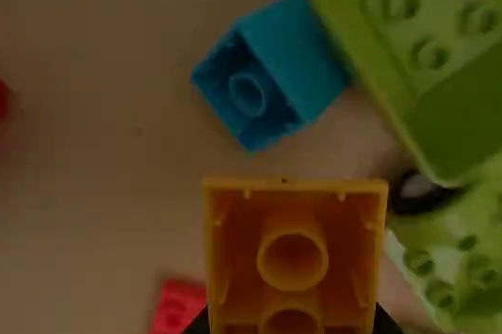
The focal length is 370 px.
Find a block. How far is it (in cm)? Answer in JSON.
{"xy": [295, 247], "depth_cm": 7.4}
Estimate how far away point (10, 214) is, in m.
0.140
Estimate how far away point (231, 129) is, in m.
0.120
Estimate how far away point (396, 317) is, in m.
0.156
